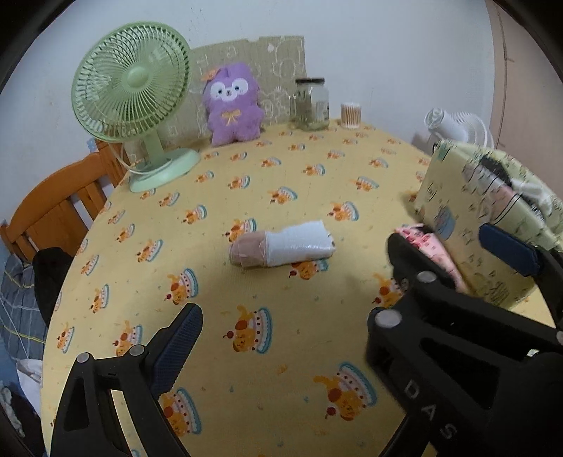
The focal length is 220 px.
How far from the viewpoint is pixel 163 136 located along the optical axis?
487mm

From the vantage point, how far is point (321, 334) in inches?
5.65

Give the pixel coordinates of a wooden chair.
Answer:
(59, 204)

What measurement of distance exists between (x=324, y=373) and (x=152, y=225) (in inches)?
10.78

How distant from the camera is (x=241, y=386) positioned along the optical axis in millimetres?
120

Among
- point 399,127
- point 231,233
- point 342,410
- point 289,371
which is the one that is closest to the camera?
point 342,410

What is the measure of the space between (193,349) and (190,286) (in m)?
0.063

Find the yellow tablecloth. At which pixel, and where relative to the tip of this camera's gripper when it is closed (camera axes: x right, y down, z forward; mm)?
(246, 183), offset (-56, -127, 179)

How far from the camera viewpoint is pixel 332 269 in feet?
0.603

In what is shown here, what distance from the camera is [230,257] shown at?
0.612 feet

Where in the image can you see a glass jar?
(310,104)

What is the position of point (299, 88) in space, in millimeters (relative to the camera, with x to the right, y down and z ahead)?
(38, -375, 417)

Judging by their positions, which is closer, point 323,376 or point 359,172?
point 323,376

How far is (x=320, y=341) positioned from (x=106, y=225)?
378mm

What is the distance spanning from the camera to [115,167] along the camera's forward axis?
0.456 m

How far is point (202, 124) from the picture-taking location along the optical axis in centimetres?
50.1

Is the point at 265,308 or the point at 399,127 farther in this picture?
the point at 399,127

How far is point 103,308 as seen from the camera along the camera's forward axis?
0.167 metres

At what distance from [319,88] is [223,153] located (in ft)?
0.912

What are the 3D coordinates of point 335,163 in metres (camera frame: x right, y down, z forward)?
(0.085, -0.135, 0.333)

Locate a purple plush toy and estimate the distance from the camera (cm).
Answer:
(232, 104), 40.3 cm

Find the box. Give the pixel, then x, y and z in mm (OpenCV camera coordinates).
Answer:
(454, 200), at (156, -41, 150)

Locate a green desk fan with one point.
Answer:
[131,88]
